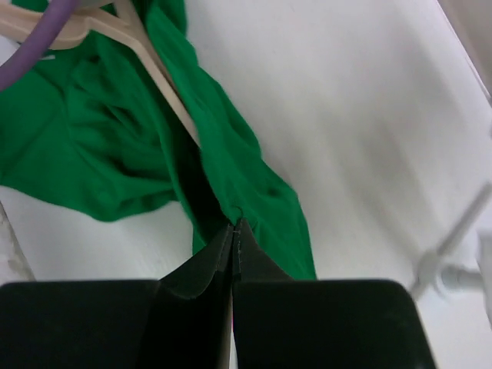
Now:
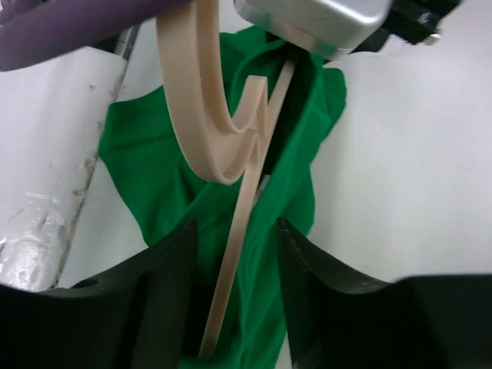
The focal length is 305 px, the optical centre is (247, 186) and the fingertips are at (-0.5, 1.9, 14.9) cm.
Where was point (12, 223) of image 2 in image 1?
out of view
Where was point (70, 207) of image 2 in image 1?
[4, 242]
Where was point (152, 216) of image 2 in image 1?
[88, 198]
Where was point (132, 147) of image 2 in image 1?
[21, 155]
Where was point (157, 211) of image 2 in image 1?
[91, 191]
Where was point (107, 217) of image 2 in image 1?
[47, 225]
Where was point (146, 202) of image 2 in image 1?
[75, 191]
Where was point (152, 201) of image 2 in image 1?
[78, 186]
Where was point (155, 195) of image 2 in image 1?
[77, 180]
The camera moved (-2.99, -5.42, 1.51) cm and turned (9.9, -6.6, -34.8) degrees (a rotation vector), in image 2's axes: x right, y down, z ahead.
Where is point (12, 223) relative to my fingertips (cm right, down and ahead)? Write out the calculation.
In image 1: out of view, so can't triangulate
Depth by eye ≈ 29.4 cm
Right of the camera ≈ -23.0 cm
Down from the camera ≈ 3.6 cm
Offset = (right, down, depth) - fingertips = (-23.0, 3.6, 29.4) - (-0.5, 1.9, 14.9) = (-22.5, 1.7, 14.5) cm
Between the fingers? no
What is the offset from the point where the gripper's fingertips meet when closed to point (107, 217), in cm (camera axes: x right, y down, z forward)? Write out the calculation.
In image 1: (47, 225)
Lens distortion: small
Corrected for the turn = (47, 225) rotated by (-9.9, 6.6, 34.8) degrees = (89, 167)
Parallax in y = 167 - 217 = -50 px
Pixels from centre = 167 - 186 = -19 px
Depth = (focal length · move down - pixels from centre · move ahead) / parallax = (305 · (-5.42) - (-19) · 1.51) / (-50) = (-1653.1 - (-28.69)) / (-50) = -1624.41 / (-50) = 32.5 cm
Right of the camera = (x - centre x) · depth / focal length = (107 - 247) · 32.5 / 305 = -14.9 cm
Down from the camera = (y - centre y) · depth / focal length = (217 - 186) · 32.5 / 305 = 3.3 cm
Offset = (right, down, depth) - fingertips = (-14.9, 3.3, 32.5) - (-0.5, 1.9, 14.9) = (-14.4, 1.4, 17.6) cm
Between the fingers? no
